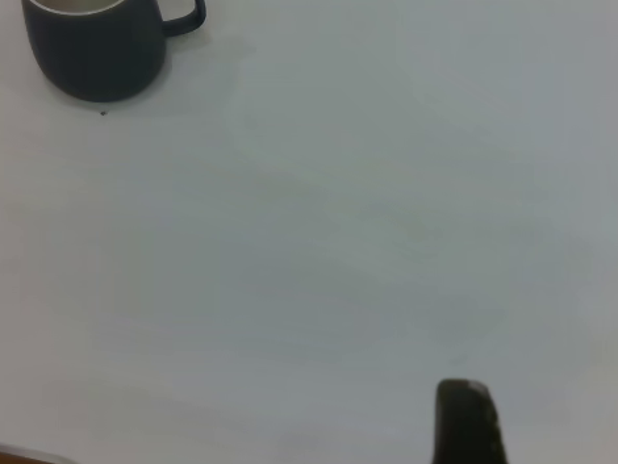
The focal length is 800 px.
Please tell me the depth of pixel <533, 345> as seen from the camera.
502 millimeters
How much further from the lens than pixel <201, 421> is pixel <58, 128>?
107 millimeters
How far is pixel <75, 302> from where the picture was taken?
513 millimeters
